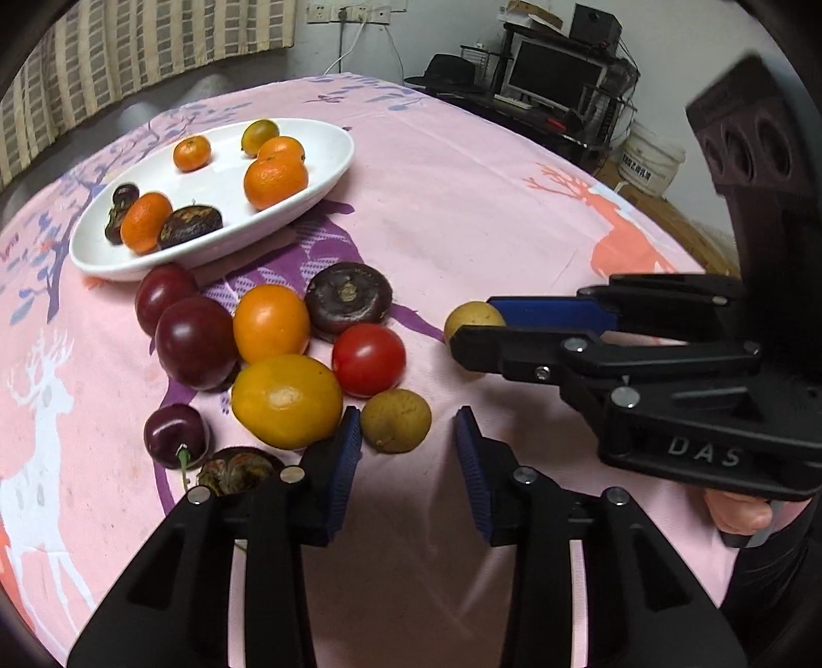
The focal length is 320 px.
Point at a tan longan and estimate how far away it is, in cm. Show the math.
Position in the image: (396, 420)
Edges: (389, 390), (403, 453)
Size in pixels = √((403 − 389)² + (453 − 390)²) = 65 px
Actual size ≈ 2.4 cm
Distance = focal length × actual size / size in pixels = 320 × 2.4 / 65 = 11.8 cm
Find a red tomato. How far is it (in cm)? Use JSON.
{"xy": [368, 360], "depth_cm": 11.8}
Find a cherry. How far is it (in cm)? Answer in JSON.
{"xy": [176, 434], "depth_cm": 9.2}
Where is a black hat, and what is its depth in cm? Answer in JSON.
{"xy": [450, 72], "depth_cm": 85.8}
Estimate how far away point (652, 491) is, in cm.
11.1
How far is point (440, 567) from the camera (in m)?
0.094
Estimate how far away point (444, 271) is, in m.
0.183
